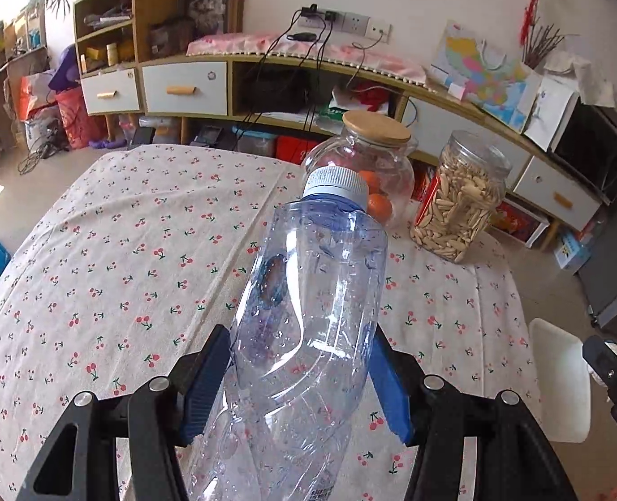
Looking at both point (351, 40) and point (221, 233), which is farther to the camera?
point (351, 40)

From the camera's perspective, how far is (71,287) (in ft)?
0.77

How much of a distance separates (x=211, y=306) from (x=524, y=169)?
1.04 metres

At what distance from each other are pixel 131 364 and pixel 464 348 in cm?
34.1

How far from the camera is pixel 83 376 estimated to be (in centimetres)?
17.6

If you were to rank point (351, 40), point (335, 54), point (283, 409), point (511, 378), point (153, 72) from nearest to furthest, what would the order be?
1. point (283, 409)
2. point (511, 378)
3. point (335, 54)
4. point (153, 72)
5. point (351, 40)

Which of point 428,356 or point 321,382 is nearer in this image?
point 321,382

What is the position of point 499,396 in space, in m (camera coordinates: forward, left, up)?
(0.061, -0.060, -0.044)

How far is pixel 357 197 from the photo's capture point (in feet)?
0.43

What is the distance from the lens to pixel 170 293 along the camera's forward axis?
0.833 ft

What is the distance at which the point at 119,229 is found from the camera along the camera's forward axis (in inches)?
11.78

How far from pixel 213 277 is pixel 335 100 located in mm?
763

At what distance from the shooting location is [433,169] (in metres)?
0.87

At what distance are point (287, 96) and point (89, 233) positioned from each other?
0.75 metres

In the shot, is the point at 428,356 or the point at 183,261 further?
the point at 183,261

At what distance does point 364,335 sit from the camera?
10.6 centimetres

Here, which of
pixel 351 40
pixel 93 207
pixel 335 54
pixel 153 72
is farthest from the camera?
pixel 351 40

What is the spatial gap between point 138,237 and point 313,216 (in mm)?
273

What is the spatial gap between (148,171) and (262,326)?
403 millimetres

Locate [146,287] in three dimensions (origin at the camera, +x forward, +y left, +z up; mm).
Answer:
(254, 170, -37)

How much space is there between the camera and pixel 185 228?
1.027 ft

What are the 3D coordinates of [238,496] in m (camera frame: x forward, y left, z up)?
(0.093, 0.033, -0.122)

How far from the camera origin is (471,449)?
0.18 m
